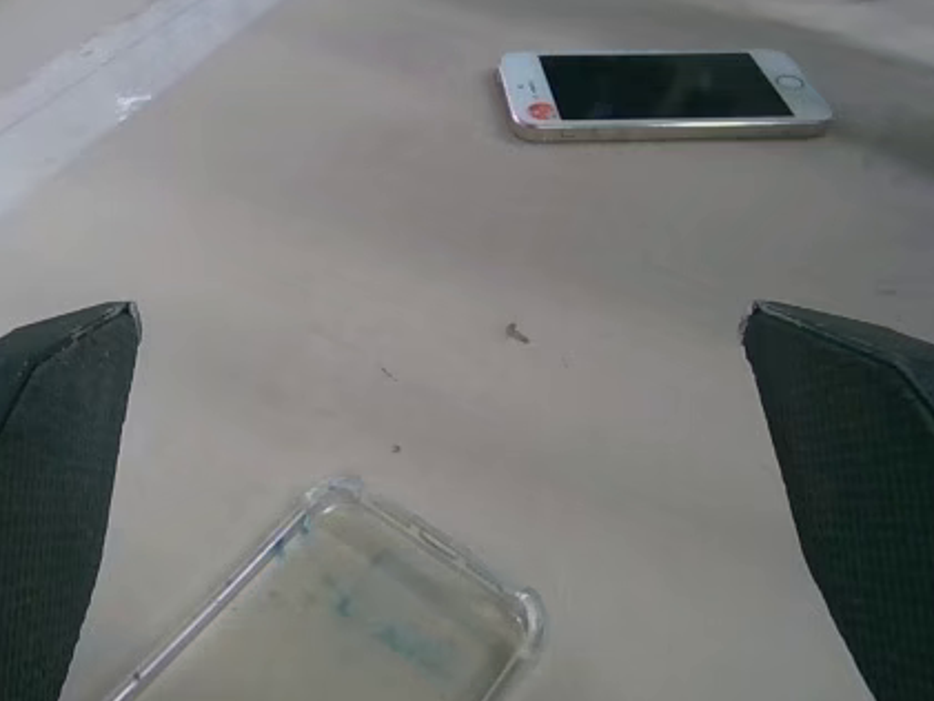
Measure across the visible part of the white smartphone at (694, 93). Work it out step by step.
Physical span ≈ 11.6 cm
Edge pixels: (507, 97), (815, 92)
Apparent span = √((815 − 507)² + (97 − 92)²) = 308 px
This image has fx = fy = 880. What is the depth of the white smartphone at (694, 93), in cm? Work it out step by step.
Distance from the camera = focal length × physical span ÷ apparent span = 880 × 11.6 ÷ 308 = 33.1 cm
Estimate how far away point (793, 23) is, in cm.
37.9
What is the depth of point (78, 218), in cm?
28.2
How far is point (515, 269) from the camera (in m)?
0.26
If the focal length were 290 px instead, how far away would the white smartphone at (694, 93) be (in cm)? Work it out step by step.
Distance from the camera = focal length × physical span ÷ apparent span = 290 × 11.6 ÷ 308 = 10.9 cm
